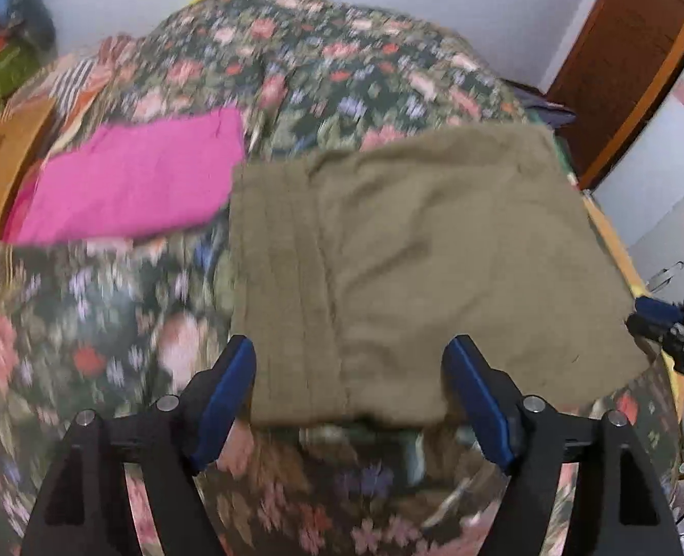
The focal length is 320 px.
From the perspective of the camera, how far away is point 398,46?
0.394 metres

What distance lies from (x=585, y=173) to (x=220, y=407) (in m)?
1.575

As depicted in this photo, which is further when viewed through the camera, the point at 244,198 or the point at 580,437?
the point at 244,198

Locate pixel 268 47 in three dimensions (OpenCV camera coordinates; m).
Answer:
(-0.122, -0.368, 0.397)

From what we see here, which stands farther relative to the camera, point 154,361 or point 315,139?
point 315,139

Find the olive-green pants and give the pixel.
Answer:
(417, 256)

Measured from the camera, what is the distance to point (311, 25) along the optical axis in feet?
1.439

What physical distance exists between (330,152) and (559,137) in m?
1.687

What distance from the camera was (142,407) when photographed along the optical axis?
16.0 cm

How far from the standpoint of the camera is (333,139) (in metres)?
0.278

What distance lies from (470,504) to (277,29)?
0.621 m

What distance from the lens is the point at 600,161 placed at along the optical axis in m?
0.941

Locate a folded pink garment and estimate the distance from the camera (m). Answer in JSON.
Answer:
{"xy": [145, 180], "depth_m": 0.235}

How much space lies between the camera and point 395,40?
1.317ft

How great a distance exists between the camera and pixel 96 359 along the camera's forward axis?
0.520ft

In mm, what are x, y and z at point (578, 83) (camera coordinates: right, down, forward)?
(1617, -1304, 1375)

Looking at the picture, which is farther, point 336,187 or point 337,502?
point 336,187

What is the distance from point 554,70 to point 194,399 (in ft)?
8.646

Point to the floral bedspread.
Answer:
(68, 338)

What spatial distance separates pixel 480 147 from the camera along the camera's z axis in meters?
0.269
